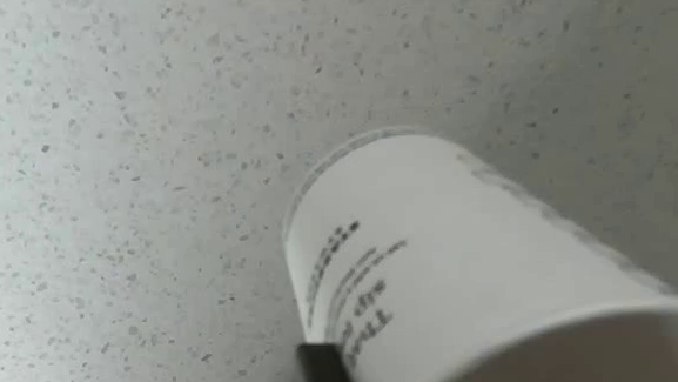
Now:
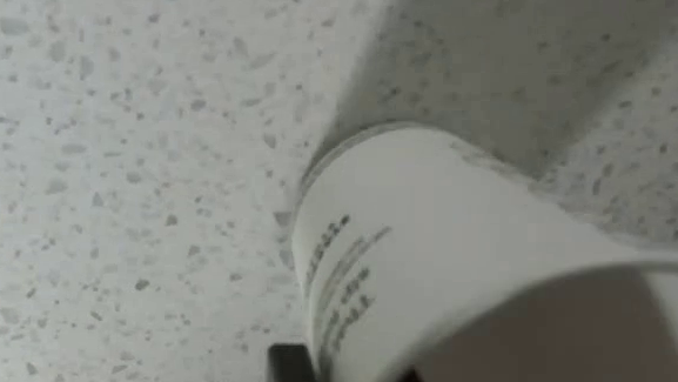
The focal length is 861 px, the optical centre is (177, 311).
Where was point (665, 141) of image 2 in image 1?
[338, 14]
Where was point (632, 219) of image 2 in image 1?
[335, 64]
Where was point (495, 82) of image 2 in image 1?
out of view
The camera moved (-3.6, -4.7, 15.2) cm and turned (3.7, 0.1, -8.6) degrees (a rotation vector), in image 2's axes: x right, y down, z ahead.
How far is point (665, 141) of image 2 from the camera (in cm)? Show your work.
Match in image 1: (338, 14)
Lens distortion: small
With the camera's turn undone = (338, 14) rotated by (-3.7, -0.1, 8.6) degrees = (371, 101)
Shift in x = 371 - 665 = -294 px
Pixels from centre = 371 - 177 = 194 px
Depth = (focal length * move right - pixels from centre * move ahead) / shift = (861 * (-3.6) - 194 * 15.2) / (-294) = (-3099.6 - 2948.8) / (-294) = -6048.4 / (-294) = 20.6 cm
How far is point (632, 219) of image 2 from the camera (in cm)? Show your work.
Match in image 1: (335, 64)
Lens distortion: small
With the camera's turn undone = (335, 64) rotated by (-3.7, -0.1, 8.6) degrees = (362, 149)
Shift in x = 362 - 632 = -270 px
Pixels from centre = 362 - 177 = 185 px
Depth = (focal length * move right - pixels from centre * move ahead) / shift = (861 * (-3.6) - 185 * 15.2) / (-270) = (-3099.6 - 2812) / (-270) = -5911.6 / (-270) = 21.9 cm
